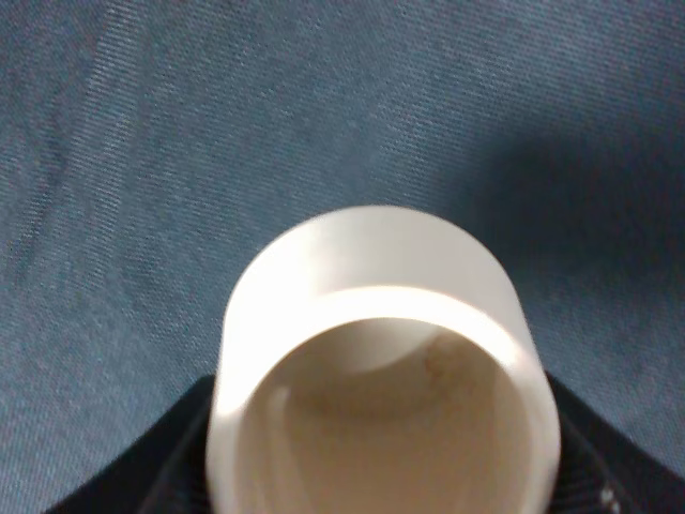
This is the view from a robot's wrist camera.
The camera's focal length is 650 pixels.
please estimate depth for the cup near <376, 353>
Around 4.9 in.
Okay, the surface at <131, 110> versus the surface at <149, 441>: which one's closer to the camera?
The surface at <149, 441>.
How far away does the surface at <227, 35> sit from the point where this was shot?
Around 8.4 in.
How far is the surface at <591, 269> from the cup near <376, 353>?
Around 5.3 in.
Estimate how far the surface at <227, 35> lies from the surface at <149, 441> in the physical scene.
Around 6.1 in.
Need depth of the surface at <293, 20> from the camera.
Around 8.3 in.
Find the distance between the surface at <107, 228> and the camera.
Around 9.1 in.
